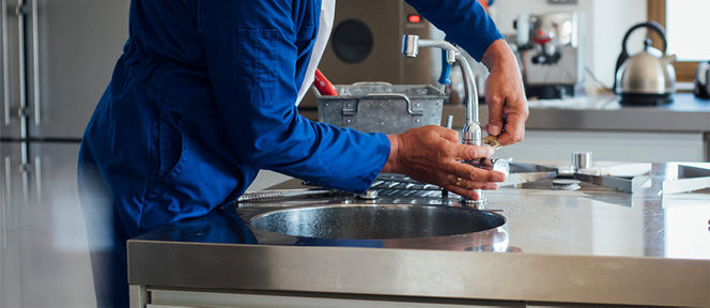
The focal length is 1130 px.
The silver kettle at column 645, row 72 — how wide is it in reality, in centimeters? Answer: 19 centimeters
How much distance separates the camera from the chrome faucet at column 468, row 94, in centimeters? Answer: 206 centimeters
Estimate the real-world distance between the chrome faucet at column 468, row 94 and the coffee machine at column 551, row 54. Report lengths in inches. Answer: 78 inches
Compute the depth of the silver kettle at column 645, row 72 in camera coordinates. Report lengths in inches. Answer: 145 inches
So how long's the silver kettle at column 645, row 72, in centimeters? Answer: 28 centimeters
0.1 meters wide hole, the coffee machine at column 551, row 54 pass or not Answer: no
